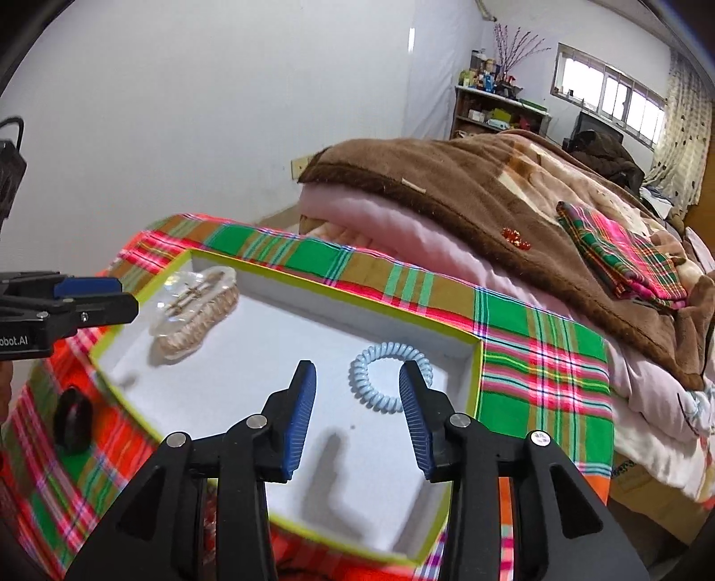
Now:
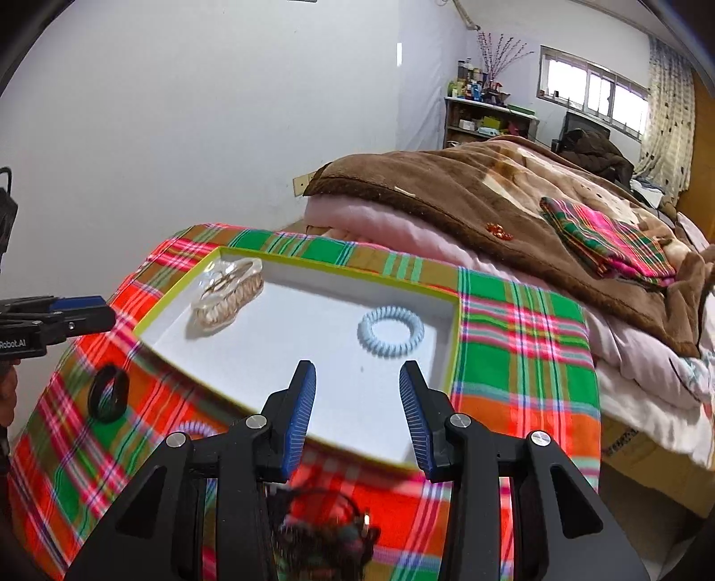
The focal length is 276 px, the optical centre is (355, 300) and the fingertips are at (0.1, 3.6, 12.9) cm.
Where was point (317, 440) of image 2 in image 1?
[288, 527]
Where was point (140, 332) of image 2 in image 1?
[98, 354]
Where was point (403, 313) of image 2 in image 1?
[408, 352]
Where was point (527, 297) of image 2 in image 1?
[551, 329]
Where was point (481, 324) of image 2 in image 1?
[499, 366]
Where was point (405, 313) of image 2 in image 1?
[411, 351]
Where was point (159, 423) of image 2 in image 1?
[123, 464]
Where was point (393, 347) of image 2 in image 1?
[394, 401]
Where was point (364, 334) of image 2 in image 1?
[358, 380]
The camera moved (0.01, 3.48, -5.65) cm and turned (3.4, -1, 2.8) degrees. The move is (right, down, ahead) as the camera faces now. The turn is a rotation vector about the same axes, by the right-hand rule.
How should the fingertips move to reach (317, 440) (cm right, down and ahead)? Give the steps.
Match in image 1: (288, 527)
Lens distortion: too large to triangulate
Depth ≈ 14.6 cm
Right of the camera ≈ -2.3 cm
Down from the camera ≈ 8.2 cm
Offset = (right, down, depth) - fingertips = (-2.3, 8.2, 14.6) - (0.1, 3.6, 12.9) = (-2.4, 4.6, 1.7) cm
If I closed now, would that point be between the fingertips? no
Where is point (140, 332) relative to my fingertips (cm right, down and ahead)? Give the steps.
Match in image 1: (98, 354)
Lens distortion: too large to triangulate
Depth ≈ 20.9 cm
Right of the camera ≈ -21.2 cm
Down from the camera ≈ 3.2 cm
Offset = (right, down, depth) - fingertips = (-21.2, 3.2, 20.9) - (0.1, 3.6, 12.9) = (-21.3, -0.4, 8.0) cm
If I closed now, would that point be between the fingertips? no
